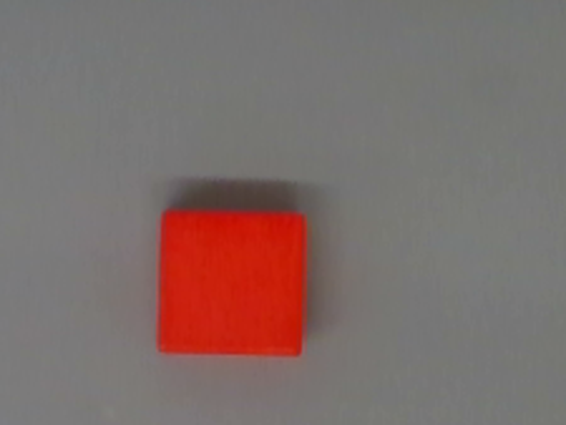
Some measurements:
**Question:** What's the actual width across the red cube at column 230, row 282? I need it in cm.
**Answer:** ~4.4 centimeters.

